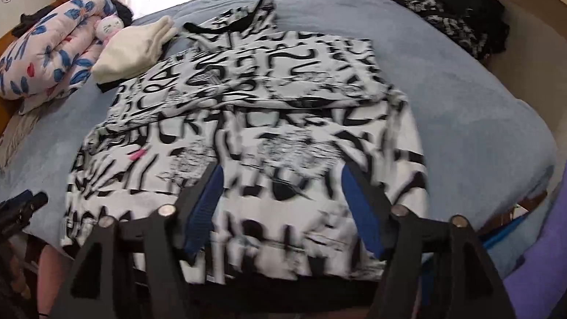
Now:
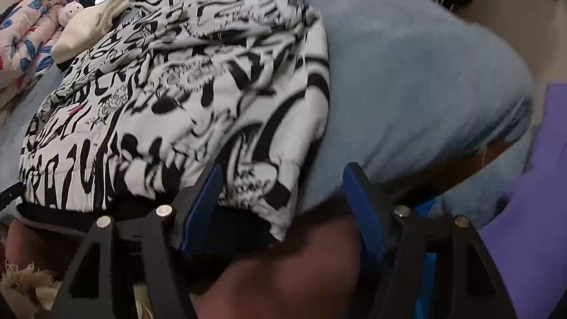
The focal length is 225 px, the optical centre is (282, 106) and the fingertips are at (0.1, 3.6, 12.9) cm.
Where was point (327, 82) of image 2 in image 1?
[427, 180]
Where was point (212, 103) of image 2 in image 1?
[338, 194]
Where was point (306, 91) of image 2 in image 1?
[414, 189]
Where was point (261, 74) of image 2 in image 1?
[375, 168]
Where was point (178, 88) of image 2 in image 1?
[292, 171]
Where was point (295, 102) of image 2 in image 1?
[402, 196]
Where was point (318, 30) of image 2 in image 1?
[410, 119]
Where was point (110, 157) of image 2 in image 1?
[228, 239]
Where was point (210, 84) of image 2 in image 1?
[330, 172]
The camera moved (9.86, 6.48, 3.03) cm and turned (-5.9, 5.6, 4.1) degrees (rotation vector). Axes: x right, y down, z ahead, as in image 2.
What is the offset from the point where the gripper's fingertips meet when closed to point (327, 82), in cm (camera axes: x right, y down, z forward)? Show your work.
Same point in image 1: (427, 180)
Lens distortion: too large to triangulate
Depth ≈ 18.1 cm
Right of the camera = (x − centre x) × depth ÷ focal length = (327 − 282) × 18.1 ÷ 225 = 3.6 cm
Down from the camera = (y − centre y) × depth ÷ focal length = (82 − 106) × 18.1 ÷ 225 = -1.9 cm
Offset = (right, down, depth) − fingertips = (3.6, -1.9, 18.1) − (0.1, 3.6, 12.9) = (3.5, -5.5, 5.2) cm
Between the fingers? no
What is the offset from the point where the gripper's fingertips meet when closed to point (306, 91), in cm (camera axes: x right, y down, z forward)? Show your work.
Same point in image 1: (414, 189)
Lens distortion: too large to triangulate
Depth ≈ 17.5 cm
Right of the camera = (x − centre x) × depth ÷ focal length = (306 − 282) × 17.5 ÷ 225 = 1.9 cm
Down from the camera = (y − centre y) × depth ÷ focal length = (91 − 106) × 17.5 ÷ 225 = -1.2 cm
Offset = (right, down, depth) − fingertips = (1.9, -1.2, 17.5) − (0.1, 3.6, 12.9) = (1.8, -4.8, 4.6) cm
Between the fingers? no
